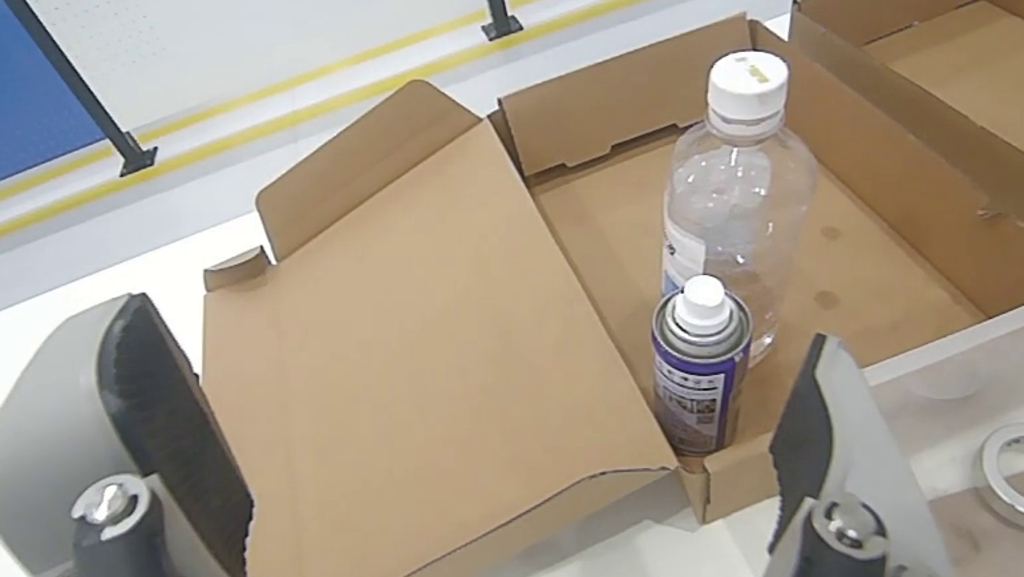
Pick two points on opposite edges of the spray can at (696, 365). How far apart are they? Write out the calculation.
Physical span ≈ 4.2 cm
Edge pixels: (654, 358), (745, 374)
Span in the image = sqrt((745 - 654)^2 + (374 - 358)^2) = 92 px
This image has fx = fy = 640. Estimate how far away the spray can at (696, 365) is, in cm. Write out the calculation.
Depth = focal length * physical span / span in the image = 640 * 4.2 / 92 = 29.2 cm
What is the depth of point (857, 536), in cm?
8.3
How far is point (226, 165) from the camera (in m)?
2.248
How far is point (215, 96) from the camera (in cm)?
236.5
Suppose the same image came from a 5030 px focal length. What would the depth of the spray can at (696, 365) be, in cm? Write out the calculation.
Depth = focal length * physical span / span in the image = 5030 * 4.2 / 92 = 229.6 cm
